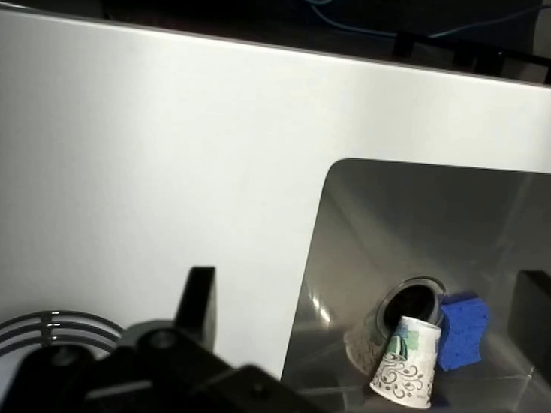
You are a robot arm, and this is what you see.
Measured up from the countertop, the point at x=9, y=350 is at 1.5 cm.
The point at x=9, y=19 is 0.0 cm above the countertop.
